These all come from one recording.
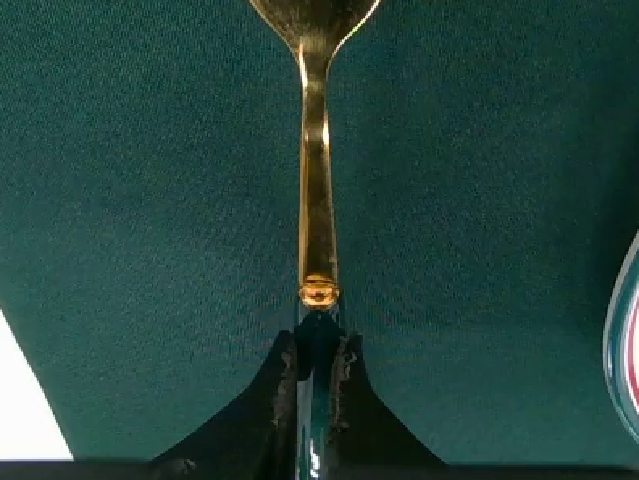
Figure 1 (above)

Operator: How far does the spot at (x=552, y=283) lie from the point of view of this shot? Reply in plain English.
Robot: I'd say 0.165 m.
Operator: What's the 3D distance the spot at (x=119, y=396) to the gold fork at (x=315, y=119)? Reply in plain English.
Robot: That's roughly 0.121 m.
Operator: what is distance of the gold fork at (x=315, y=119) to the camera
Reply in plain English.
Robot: That's 0.118 m.
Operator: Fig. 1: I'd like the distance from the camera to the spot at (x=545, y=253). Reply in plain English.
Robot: 0.158 m, roughly.
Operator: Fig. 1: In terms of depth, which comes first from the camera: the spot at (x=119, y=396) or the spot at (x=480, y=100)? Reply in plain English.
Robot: That's the spot at (x=480, y=100).
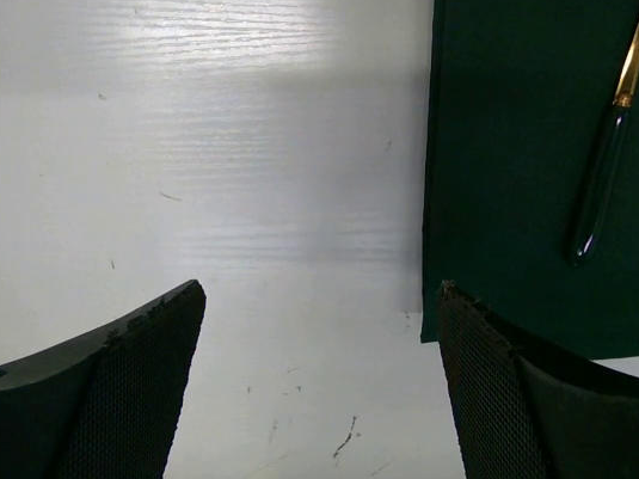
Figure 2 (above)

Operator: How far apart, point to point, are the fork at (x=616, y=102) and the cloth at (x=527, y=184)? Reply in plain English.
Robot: I get 0.053 m.
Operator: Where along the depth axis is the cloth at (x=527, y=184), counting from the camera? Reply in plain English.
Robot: Estimated at 0.227 m.
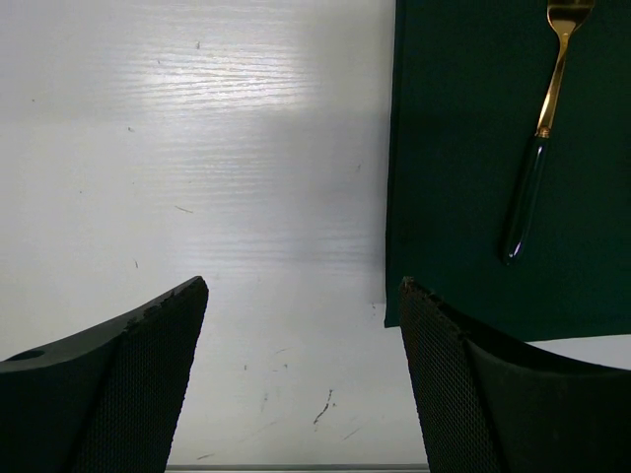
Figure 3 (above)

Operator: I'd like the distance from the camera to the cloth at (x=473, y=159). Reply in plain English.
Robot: Maybe 0.230 m.
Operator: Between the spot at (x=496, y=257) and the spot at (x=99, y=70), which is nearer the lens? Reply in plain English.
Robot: It looks like the spot at (x=99, y=70) is nearer.
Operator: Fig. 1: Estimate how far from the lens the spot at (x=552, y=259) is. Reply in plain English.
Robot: Maybe 0.159 m.
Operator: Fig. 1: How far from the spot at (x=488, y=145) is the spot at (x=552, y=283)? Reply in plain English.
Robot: I'd say 0.048 m.
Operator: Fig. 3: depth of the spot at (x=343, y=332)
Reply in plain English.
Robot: Its depth is about 0.289 m.
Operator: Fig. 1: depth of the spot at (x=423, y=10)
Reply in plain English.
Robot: It's 0.120 m away.
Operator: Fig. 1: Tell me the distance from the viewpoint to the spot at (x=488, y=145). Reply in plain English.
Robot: Approximately 0.138 m.
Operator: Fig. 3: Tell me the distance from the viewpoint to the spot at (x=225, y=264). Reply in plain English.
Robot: 0.268 m or so.
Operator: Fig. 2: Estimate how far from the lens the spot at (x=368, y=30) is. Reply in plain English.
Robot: Looks like 0.208 m.
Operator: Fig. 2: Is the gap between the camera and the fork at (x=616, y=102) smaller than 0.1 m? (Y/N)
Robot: N
